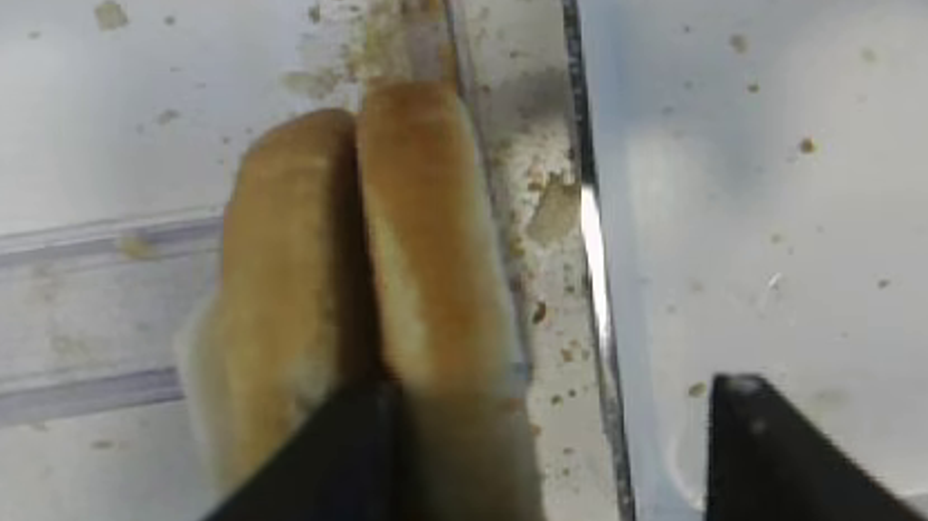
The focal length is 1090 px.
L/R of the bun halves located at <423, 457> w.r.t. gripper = left
